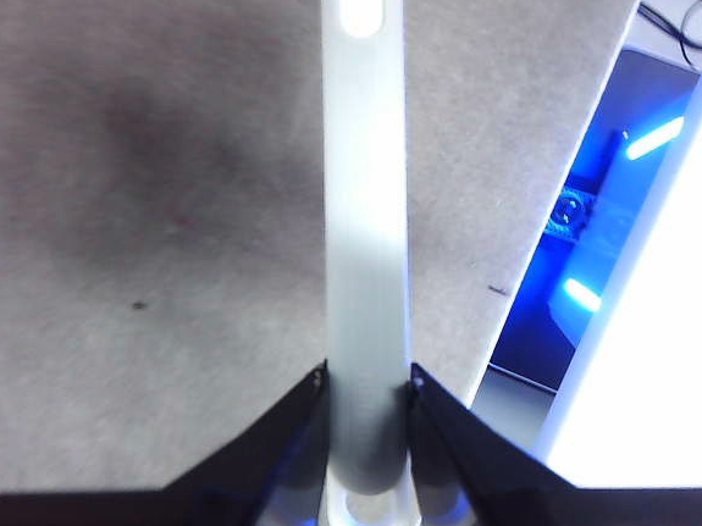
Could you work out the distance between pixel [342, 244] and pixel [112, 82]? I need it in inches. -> 7.2 inches.
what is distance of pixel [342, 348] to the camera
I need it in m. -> 0.116 meters.
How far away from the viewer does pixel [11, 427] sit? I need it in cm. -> 26.5 centimeters.
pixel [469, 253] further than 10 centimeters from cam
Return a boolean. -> True
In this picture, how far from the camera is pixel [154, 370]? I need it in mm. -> 255 millimeters.
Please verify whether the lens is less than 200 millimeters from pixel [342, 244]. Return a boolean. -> True
